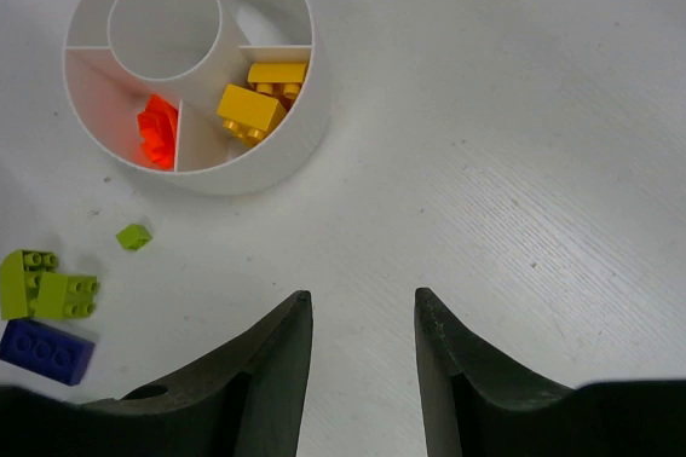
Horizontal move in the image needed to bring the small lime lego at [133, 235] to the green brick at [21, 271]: left.
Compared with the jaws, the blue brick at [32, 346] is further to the left in the image.
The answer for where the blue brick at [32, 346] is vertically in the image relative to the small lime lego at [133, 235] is down.
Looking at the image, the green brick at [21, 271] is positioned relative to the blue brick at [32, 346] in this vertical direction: up.
